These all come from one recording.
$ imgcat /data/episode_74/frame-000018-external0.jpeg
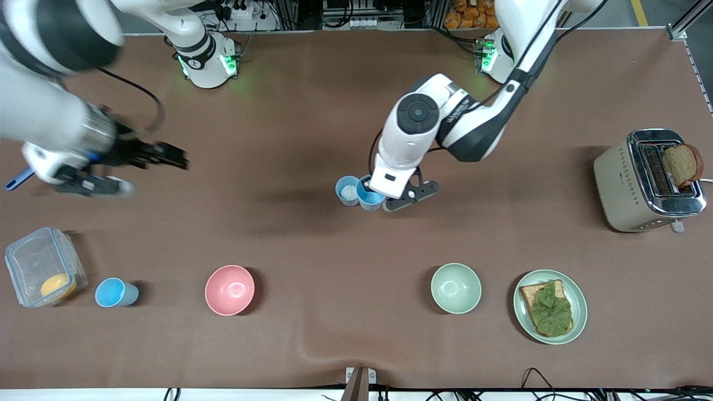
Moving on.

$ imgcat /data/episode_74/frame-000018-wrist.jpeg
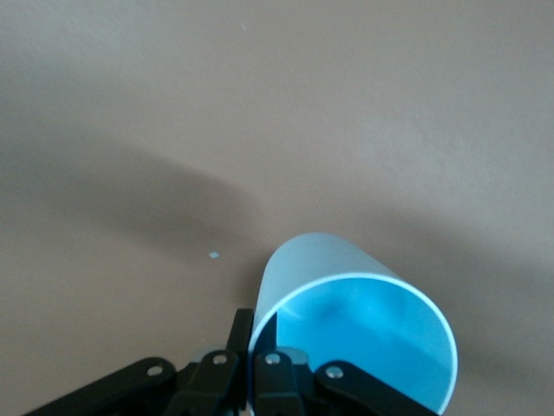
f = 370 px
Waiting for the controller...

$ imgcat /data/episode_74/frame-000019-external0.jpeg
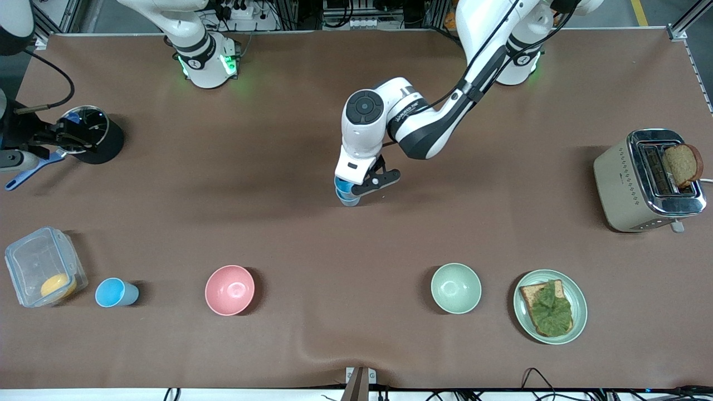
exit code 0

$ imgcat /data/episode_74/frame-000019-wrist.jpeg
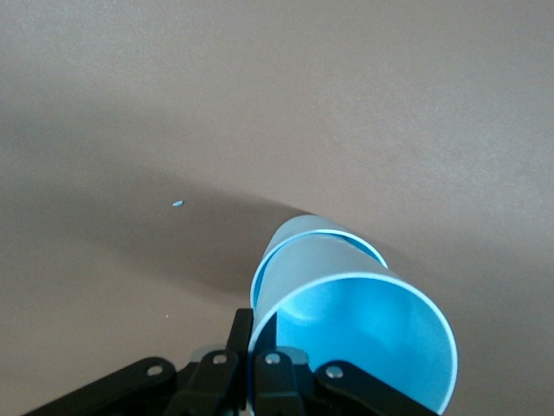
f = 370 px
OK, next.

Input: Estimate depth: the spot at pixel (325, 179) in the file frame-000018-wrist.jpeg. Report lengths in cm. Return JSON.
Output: {"estimate_cm": 33.7}
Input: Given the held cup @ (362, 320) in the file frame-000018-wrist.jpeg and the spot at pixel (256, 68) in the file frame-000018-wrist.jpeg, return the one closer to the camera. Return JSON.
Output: {"estimate": "held cup @ (362, 320) in the file frame-000018-wrist.jpeg"}
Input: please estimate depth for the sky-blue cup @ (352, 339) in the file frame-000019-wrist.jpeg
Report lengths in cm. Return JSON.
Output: {"estimate_cm": 19.2}
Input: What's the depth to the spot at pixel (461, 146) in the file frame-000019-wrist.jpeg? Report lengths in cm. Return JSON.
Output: {"estimate_cm": 26.2}
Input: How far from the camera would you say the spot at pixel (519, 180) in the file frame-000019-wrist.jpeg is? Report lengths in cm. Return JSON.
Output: {"estimate_cm": 26.7}
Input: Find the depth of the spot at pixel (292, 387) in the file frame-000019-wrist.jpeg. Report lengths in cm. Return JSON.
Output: {"estimate_cm": 9.9}
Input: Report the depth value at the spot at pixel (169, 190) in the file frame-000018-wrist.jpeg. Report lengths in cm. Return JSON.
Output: {"estimate_cm": 32.9}
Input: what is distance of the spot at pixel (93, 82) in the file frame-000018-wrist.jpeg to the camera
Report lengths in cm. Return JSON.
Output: {"estimate_cm": 30.4}
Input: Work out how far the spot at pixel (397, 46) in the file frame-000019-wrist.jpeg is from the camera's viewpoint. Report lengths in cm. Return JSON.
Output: {"estimate_cm": 24.9}
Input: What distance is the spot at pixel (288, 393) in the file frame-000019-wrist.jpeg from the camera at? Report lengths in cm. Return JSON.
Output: {"estimate_cm": 9.5}
